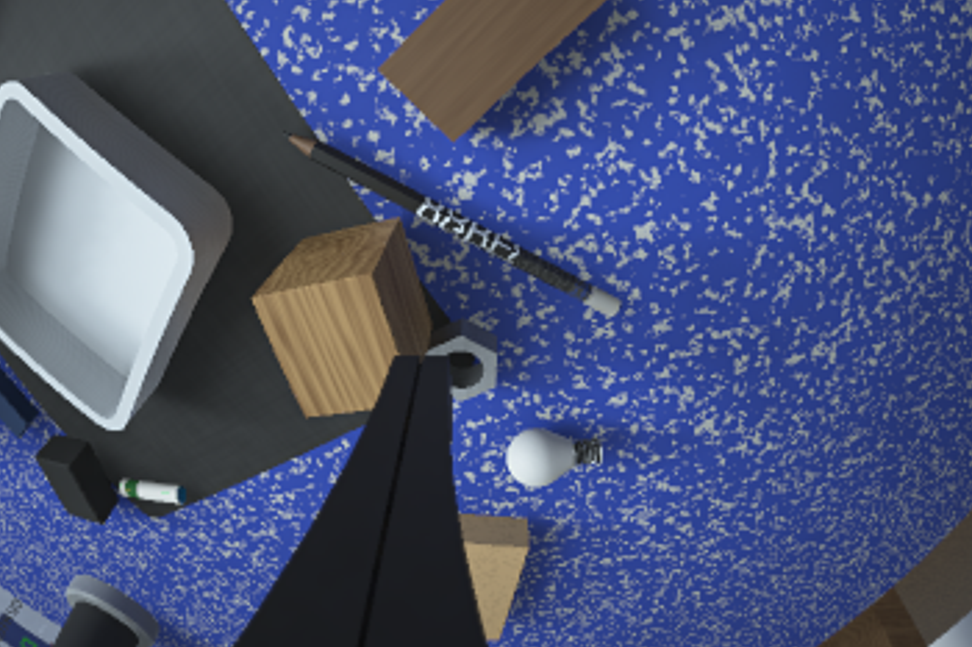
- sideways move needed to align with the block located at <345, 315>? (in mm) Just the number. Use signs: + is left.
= +25
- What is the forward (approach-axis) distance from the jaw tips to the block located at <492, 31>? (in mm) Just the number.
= 59
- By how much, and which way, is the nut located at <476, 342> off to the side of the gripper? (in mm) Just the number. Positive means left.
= -9
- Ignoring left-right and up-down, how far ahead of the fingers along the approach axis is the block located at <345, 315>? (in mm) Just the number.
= 29
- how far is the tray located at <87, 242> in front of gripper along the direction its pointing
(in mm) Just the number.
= 75
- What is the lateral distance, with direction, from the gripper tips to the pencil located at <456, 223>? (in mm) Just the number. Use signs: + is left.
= -3
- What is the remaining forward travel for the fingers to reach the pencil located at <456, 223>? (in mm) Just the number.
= 71
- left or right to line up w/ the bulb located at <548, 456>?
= right
